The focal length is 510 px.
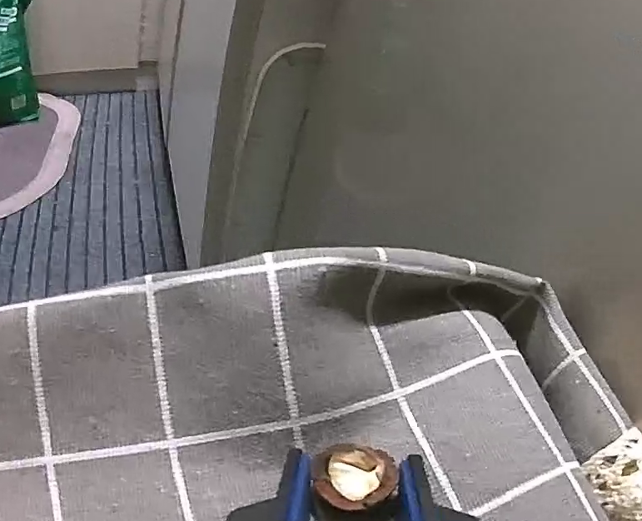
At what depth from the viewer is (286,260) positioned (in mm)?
133

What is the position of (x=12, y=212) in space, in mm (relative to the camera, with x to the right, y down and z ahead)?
(-567, -108, 822)

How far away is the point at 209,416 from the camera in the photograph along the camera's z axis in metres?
0.123

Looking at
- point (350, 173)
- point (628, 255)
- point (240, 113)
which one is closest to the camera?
point (628, 255)

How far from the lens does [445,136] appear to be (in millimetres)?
251

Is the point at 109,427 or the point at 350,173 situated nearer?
the point at 109,427

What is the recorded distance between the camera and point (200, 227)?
0.578m

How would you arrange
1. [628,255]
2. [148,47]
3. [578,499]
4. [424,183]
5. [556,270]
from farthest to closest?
[148,47] > [424,183] > [556,270] > [628,255] > [578,499]

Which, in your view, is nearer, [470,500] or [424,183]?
[470,500]

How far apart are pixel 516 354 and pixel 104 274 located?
0.727 m

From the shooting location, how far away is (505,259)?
209 millimetres

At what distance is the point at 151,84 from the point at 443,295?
1316 millimetres

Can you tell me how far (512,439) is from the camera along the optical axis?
127mm

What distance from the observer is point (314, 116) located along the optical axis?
16.83 inches

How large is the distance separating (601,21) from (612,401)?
0.445ft

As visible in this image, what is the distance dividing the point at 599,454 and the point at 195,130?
0.578m

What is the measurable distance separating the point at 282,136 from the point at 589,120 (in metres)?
0.338

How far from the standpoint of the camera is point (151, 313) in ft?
0.417

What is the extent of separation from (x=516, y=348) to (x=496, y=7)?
0.156 meters

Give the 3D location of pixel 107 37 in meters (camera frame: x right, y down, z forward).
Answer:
(-0.538, -0.583, 1.133)

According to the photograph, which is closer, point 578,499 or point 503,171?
point 578,499

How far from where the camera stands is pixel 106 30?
111.7cm

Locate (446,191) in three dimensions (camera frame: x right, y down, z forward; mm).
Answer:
(62, -36, 250)
